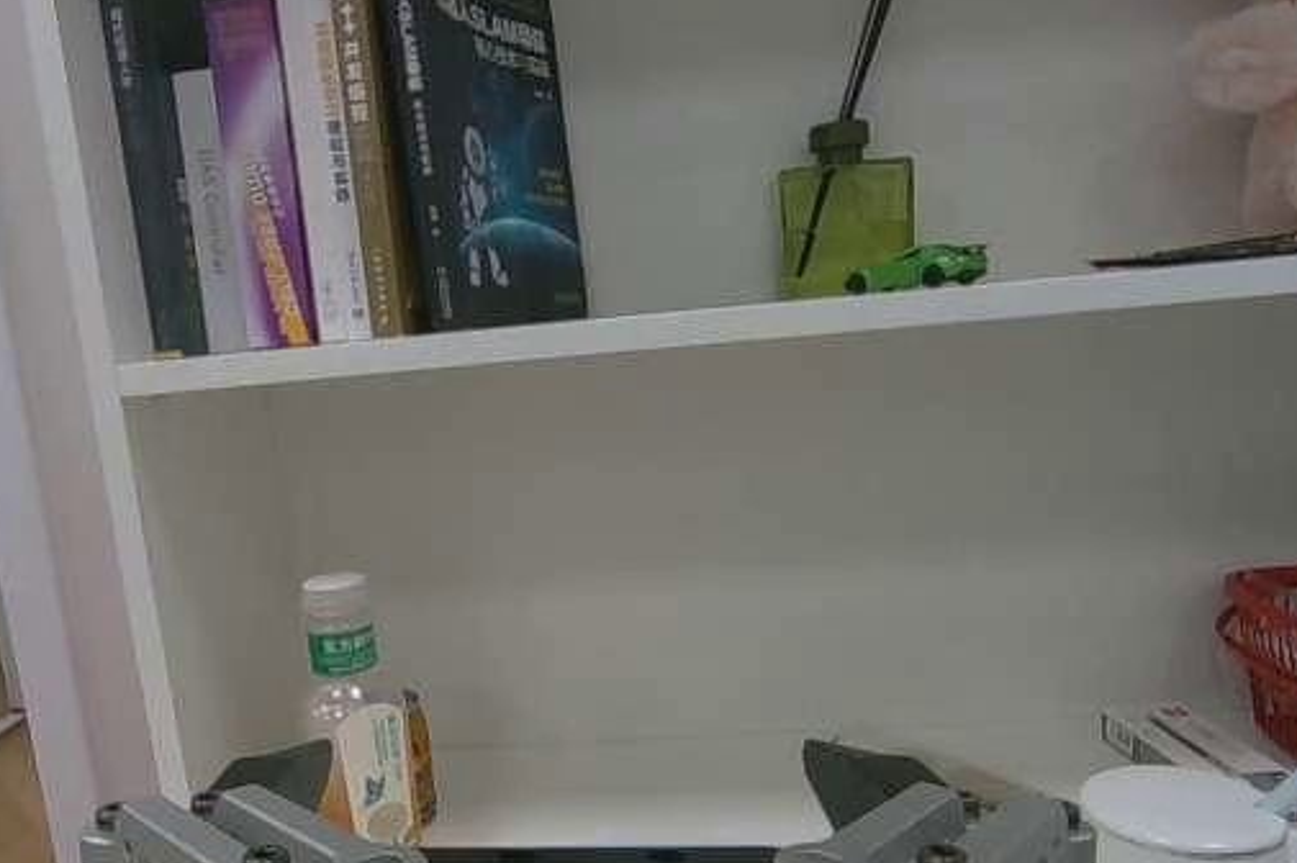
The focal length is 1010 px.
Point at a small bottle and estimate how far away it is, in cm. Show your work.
Pixel: (859, 229)
Opposite edges: (782, 209), (913, 205)
Size in pixels = √((913 - 782)² + (209 - 205)²) = 131 px
Physical size ≈ 8.8 cm
Depth = focal length · physical size / size in pixels = 1010 · 8.8 / 131 = 67.8 cm
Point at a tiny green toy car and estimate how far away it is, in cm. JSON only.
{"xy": [933, 263], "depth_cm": 49.9}
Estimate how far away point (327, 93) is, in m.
0.573
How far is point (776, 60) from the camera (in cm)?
71.7
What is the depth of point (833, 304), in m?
0.489
